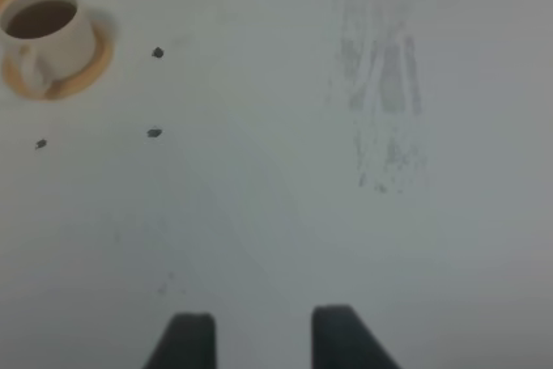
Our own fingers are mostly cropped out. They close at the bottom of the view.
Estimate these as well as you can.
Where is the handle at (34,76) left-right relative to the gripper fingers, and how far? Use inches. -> 4.8 in to the left, more or less.
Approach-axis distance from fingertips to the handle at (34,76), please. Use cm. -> 37.9 cm along the approach axis.
